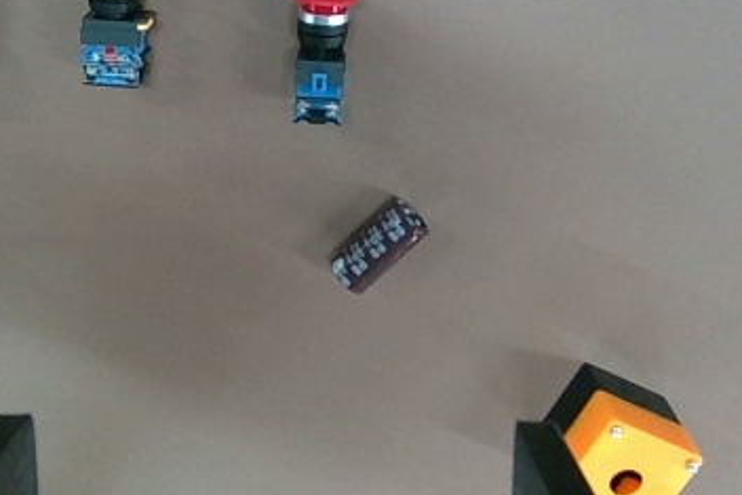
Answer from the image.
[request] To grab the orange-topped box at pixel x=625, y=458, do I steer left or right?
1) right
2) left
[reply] 1
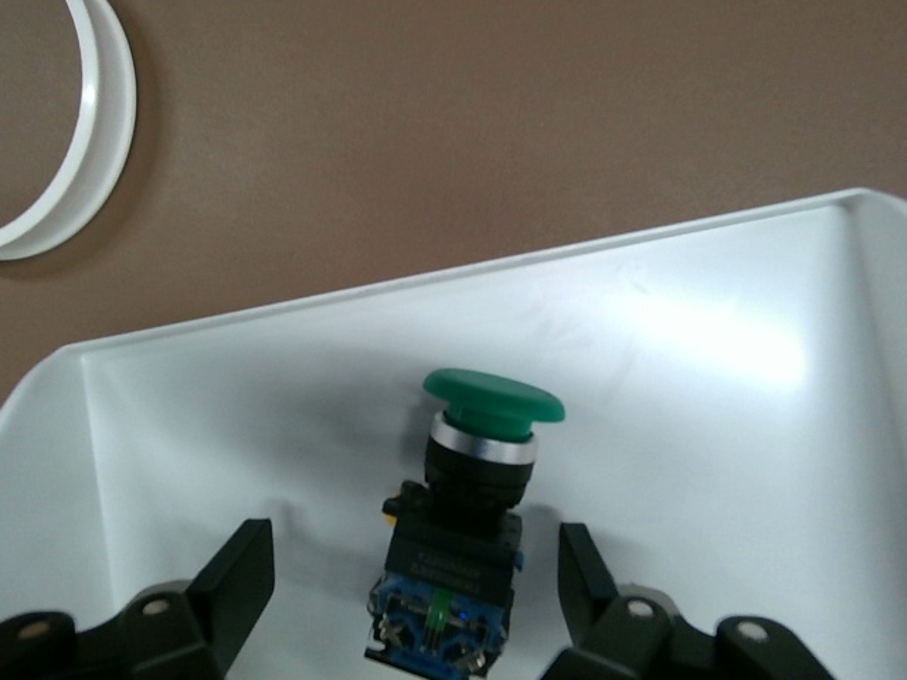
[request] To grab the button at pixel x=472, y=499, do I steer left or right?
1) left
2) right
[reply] 2
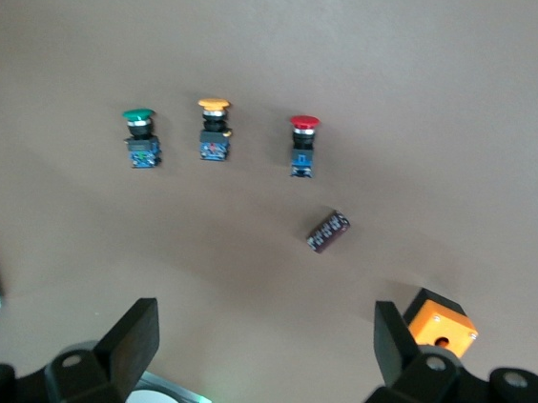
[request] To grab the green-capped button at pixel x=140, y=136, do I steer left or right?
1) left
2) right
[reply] 1
